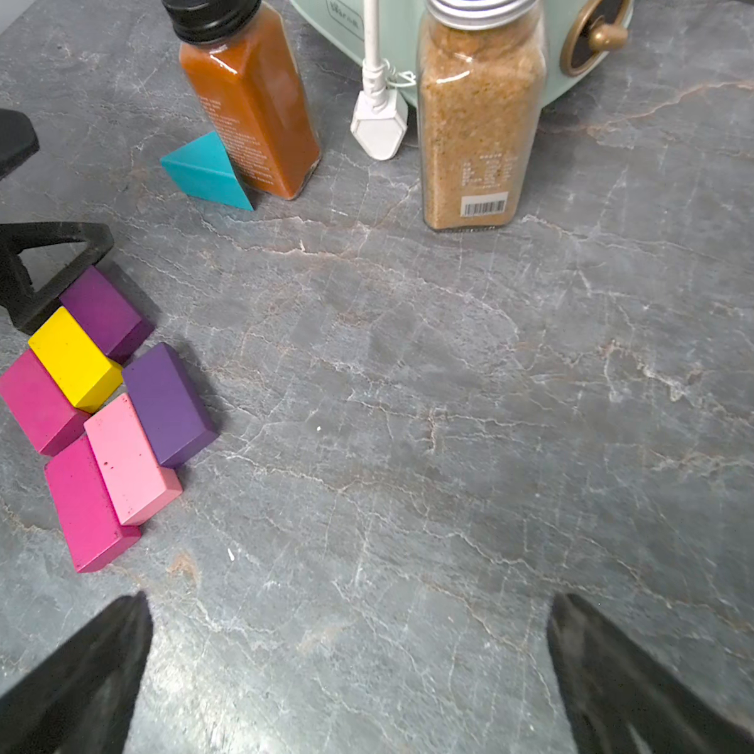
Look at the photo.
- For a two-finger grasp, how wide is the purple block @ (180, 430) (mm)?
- About 34 mm
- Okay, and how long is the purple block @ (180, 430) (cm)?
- About 6.3 cm
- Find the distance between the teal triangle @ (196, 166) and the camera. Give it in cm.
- About 25.5 cm
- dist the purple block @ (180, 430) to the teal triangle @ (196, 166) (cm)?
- About 14.9 cm
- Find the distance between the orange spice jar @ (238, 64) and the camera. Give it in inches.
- About 7.6 in
